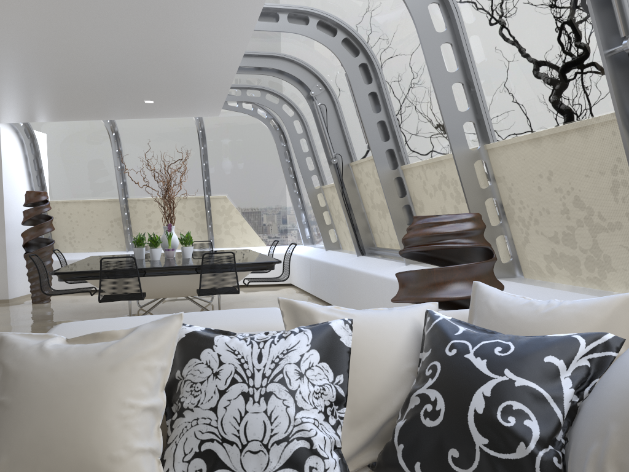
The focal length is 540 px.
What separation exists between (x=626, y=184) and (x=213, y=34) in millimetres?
3557

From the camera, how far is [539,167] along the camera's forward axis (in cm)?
353

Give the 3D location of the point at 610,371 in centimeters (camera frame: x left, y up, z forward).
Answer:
(-71, -33, 131)

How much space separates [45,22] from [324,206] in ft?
16.1

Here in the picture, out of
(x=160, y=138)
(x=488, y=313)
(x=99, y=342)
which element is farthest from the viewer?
(x=160, y=138)

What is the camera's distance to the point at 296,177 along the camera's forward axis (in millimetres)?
10093

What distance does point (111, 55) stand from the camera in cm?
537

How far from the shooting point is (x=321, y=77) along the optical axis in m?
6.76

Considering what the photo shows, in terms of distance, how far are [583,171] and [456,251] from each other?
2.89 feet

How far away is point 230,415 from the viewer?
1.44m

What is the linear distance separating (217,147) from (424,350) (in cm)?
879

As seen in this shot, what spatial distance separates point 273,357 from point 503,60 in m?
2.91

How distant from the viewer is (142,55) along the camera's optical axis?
5.38 meters

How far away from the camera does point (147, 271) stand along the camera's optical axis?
19.6 ft

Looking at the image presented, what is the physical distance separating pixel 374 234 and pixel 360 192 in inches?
22.1

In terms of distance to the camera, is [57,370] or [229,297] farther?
[229,297]

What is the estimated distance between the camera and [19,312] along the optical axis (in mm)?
7970

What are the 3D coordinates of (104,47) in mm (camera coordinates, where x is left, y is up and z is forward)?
(1967, 1771, 5109)

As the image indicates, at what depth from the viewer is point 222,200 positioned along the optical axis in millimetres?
10215

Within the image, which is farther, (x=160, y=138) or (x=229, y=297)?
(x=160, y=138)

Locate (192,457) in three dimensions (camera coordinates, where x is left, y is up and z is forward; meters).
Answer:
(0.32, -0.58, 1.42)

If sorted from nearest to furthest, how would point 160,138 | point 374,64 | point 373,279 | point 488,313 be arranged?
point 488,313, point 374,64, point 373,279, point 160,138
